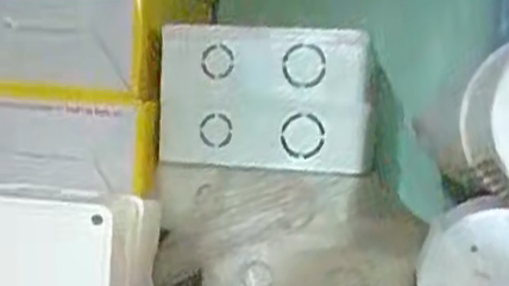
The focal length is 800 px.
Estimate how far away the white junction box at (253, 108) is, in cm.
61.7
